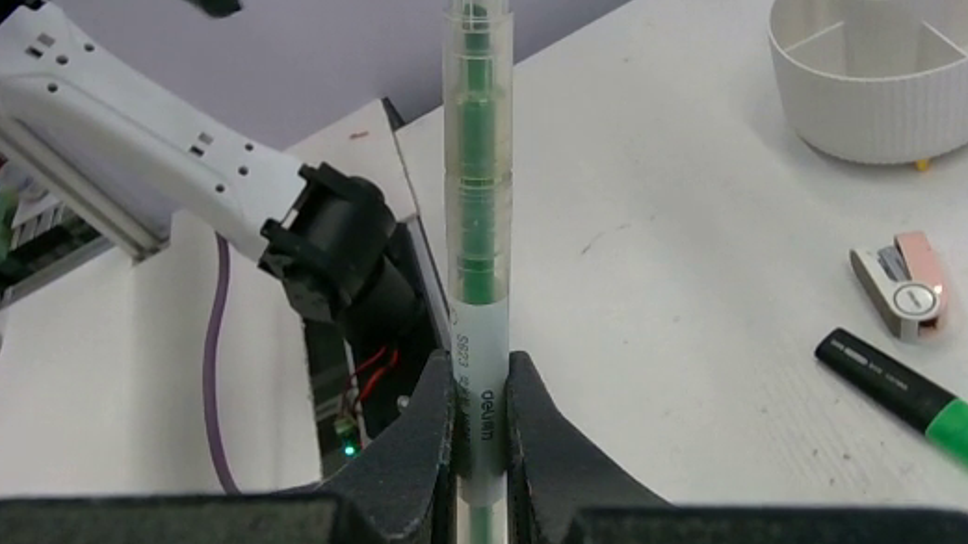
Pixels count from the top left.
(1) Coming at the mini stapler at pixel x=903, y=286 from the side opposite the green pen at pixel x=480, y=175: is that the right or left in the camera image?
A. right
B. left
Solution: A
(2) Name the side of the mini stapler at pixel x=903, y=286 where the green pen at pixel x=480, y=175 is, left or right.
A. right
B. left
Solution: B
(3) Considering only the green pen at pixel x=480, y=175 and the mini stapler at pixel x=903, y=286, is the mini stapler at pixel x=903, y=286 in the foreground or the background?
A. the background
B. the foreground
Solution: A
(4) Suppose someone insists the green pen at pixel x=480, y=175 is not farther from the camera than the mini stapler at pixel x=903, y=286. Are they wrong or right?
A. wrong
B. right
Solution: B
